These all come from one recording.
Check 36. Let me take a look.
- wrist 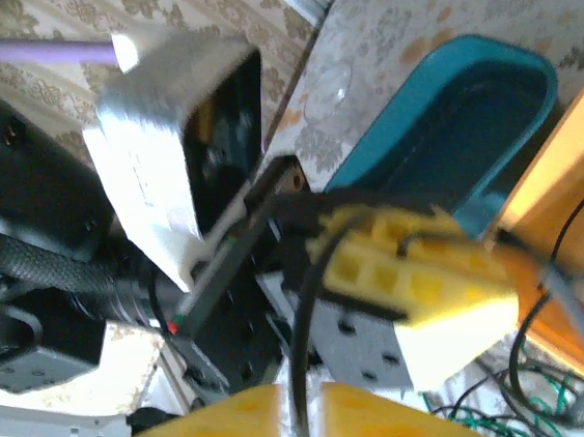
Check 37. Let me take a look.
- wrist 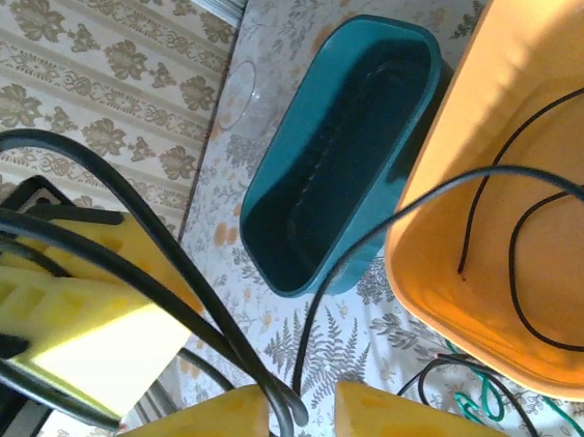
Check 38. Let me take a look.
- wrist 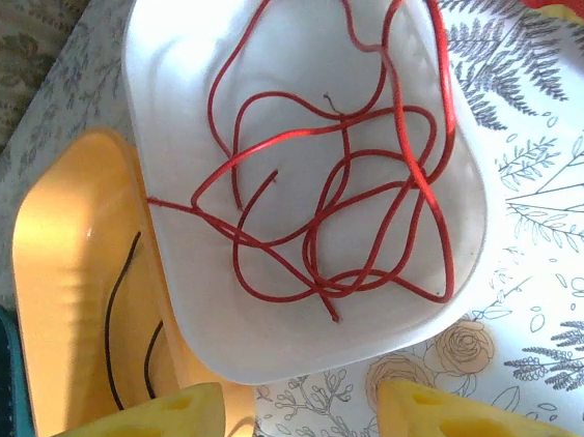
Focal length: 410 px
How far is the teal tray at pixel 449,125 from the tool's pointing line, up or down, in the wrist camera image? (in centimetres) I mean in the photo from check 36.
0.9 up

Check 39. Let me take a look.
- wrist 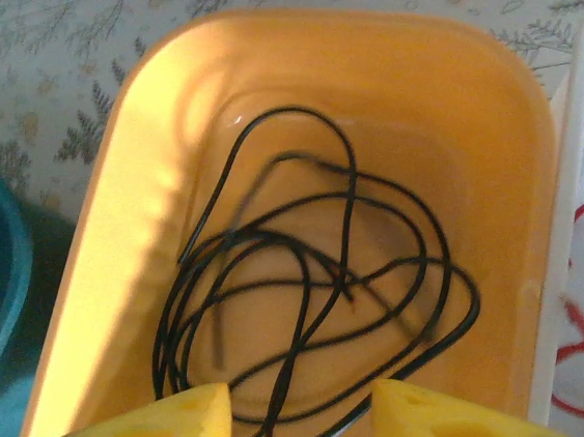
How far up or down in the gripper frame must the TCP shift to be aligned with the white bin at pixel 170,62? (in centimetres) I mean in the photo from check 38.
7.1 up

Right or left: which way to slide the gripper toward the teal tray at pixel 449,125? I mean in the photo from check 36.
right

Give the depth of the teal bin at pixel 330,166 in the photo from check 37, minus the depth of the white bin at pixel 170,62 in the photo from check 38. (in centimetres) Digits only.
17.0

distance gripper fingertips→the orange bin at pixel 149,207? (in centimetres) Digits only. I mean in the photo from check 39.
13.3

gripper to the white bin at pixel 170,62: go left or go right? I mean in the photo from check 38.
left

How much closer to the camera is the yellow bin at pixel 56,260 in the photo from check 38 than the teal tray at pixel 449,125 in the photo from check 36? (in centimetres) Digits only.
9.6

